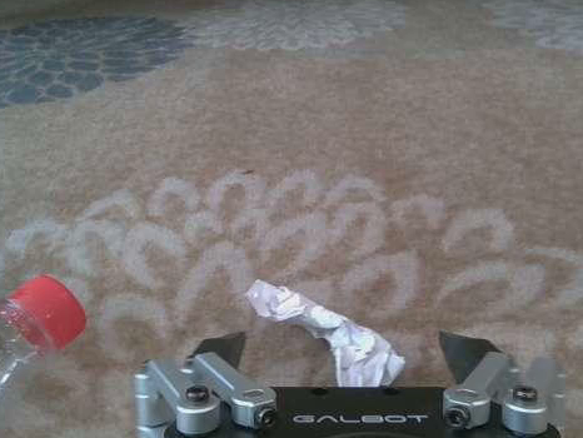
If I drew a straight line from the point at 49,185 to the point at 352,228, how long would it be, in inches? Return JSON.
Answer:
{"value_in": 9.1}
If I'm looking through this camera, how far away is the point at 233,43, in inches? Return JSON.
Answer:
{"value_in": 25.2}
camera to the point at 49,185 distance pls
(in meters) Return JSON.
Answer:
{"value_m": 0.375}
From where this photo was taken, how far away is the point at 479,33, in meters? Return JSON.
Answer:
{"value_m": 0.606}
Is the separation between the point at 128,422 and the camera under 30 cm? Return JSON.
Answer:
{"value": true}
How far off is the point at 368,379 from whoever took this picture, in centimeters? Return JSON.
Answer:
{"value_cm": 19.7}
